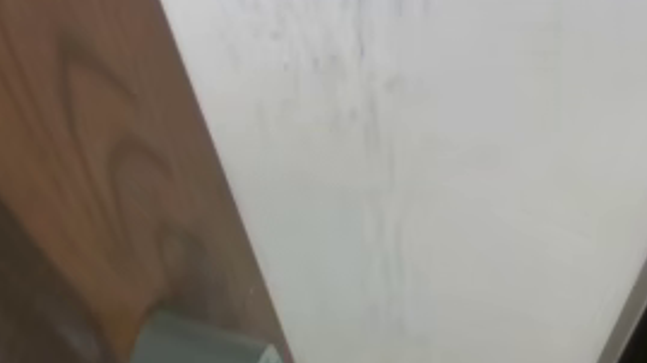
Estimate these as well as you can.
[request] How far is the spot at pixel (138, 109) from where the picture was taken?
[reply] 0.538 m
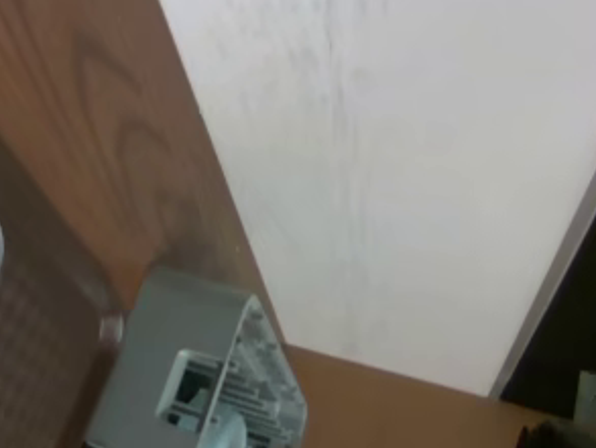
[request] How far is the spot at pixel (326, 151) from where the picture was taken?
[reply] 0.661 m
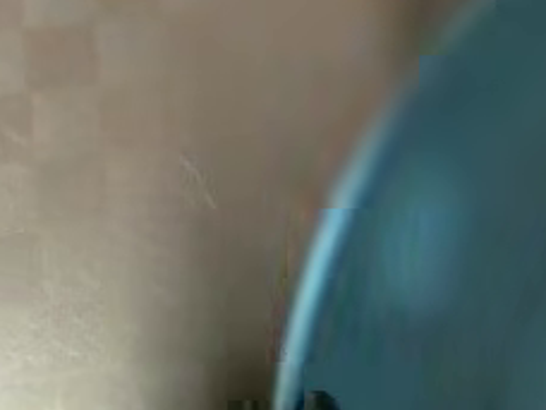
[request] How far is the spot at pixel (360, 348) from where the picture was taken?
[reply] 0.121 m
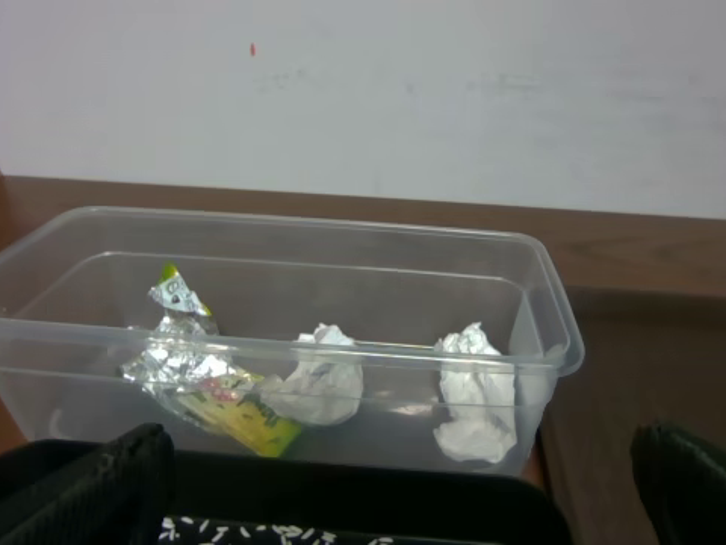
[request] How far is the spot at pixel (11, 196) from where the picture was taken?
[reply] 0.617 m
